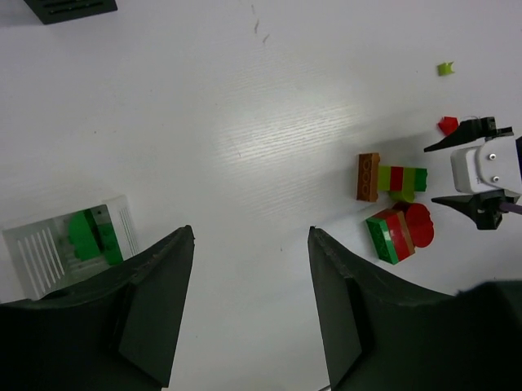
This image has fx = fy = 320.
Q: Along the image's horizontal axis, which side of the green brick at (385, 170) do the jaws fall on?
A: left
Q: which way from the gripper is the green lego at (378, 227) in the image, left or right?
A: right
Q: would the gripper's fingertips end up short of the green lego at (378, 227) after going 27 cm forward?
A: no
